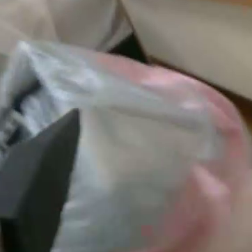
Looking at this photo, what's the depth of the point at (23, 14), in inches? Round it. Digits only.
20
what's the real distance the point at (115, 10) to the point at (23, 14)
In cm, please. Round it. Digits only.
23
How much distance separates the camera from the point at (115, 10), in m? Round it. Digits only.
0.69
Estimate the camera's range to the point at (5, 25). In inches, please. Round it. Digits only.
20
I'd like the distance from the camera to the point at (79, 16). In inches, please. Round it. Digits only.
26
